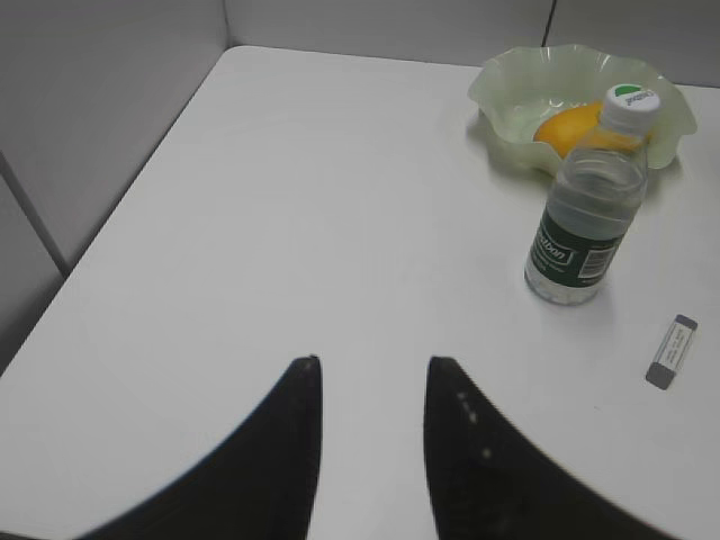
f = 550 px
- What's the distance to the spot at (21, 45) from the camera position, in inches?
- 14.8 inches
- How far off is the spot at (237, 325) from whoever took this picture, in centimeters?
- 42.5 centimeters
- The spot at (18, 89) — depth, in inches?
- 15.0 inches
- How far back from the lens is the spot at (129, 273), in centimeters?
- 45.9 centimeters
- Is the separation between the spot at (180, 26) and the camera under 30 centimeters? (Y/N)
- N
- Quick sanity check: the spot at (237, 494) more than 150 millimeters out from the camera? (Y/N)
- N
